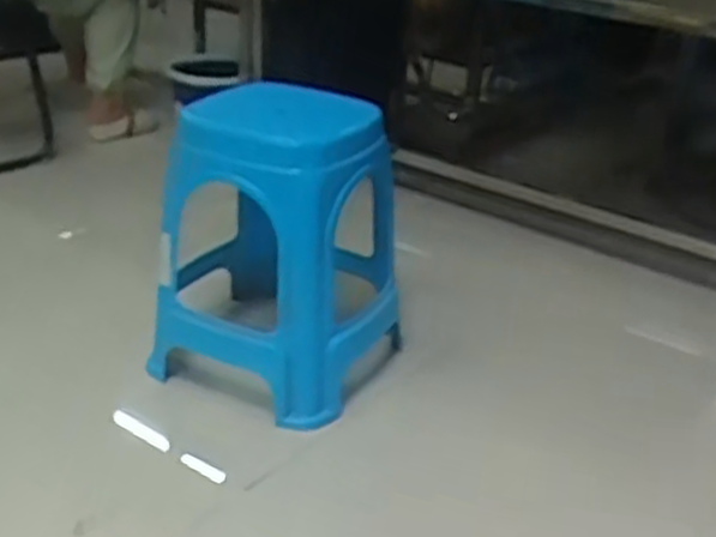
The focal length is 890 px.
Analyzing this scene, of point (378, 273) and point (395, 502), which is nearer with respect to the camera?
point (378, 273)

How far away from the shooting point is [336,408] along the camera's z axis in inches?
54.08

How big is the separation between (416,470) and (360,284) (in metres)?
0.66

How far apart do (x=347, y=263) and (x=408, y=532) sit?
2.996 ft

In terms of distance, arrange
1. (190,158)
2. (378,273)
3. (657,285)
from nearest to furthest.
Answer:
(190,158), (378,273), (657,285)

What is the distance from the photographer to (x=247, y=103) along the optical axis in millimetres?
1238

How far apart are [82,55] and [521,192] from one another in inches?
46.36

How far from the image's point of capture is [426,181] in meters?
2.07

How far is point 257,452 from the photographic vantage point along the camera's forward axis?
73.70 inches

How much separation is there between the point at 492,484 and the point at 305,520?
0.47 metres

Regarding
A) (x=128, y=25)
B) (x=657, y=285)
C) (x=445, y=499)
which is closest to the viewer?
(x=657, y=285)

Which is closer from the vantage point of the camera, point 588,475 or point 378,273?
point 378,273

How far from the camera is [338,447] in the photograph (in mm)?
1996

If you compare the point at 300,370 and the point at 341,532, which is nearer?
the point at 300,370

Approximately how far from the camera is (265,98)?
1.26 meters

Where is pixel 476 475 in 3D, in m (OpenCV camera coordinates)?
(0.275, 0.479, 2.041)

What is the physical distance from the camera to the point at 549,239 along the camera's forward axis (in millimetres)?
2010

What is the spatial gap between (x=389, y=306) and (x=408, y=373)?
0.524ft

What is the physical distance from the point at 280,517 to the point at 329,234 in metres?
1.05

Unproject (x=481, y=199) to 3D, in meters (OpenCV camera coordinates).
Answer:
(0.279, -0.156, 1.992)

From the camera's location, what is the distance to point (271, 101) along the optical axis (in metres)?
1.26

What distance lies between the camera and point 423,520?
212.3 cm

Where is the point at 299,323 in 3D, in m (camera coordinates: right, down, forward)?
(-0.088, 0.082, 1.344)
